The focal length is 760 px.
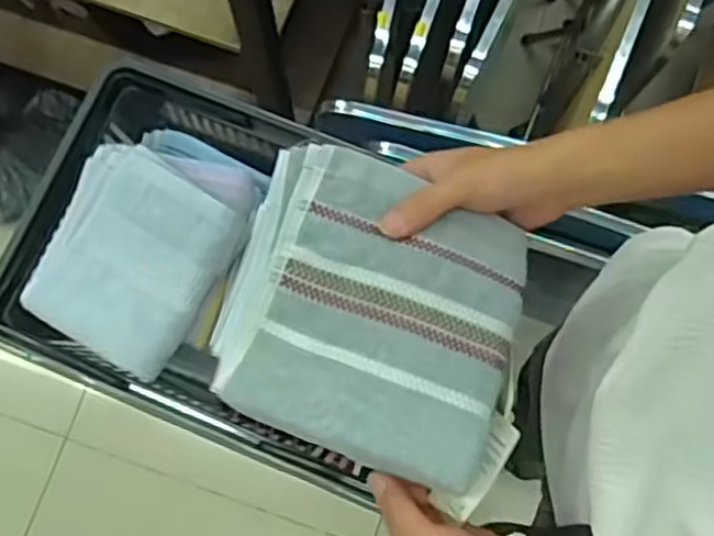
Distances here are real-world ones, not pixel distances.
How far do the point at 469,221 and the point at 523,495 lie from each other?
0.948 metres

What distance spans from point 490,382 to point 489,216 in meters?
0.111

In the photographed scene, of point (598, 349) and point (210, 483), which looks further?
point (210, 483)

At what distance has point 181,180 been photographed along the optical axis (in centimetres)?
74.0

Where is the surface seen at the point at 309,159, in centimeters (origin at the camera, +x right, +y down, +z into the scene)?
(-3.0, -6.9, 48.2)

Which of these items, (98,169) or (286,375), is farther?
(98,169)

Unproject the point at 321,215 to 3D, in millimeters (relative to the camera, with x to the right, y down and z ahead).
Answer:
(-22, -33, 475)

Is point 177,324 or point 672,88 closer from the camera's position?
point 177,324

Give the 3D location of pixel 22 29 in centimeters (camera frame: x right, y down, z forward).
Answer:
(-65.3, -46.6, 147.6)

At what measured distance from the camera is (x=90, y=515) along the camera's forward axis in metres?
1.480

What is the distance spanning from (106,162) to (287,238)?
37.3cm

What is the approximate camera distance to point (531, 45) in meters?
1.663

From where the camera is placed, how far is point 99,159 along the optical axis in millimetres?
777

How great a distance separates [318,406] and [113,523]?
1190 mm

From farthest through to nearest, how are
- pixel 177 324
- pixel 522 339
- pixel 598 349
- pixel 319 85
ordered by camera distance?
pixel 522 339 → pixel 319 85 → pixel 177 324 → pixel 598 349

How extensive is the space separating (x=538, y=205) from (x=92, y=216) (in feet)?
1.507

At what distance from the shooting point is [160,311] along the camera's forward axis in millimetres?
711

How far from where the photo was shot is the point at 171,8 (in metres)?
1.036

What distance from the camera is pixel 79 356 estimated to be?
762mm

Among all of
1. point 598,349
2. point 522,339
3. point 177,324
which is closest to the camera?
point 598,349

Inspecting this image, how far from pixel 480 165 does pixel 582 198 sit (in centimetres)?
7.3

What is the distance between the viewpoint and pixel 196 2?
1.037 m

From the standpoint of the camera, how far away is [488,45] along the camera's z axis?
929 millimetres
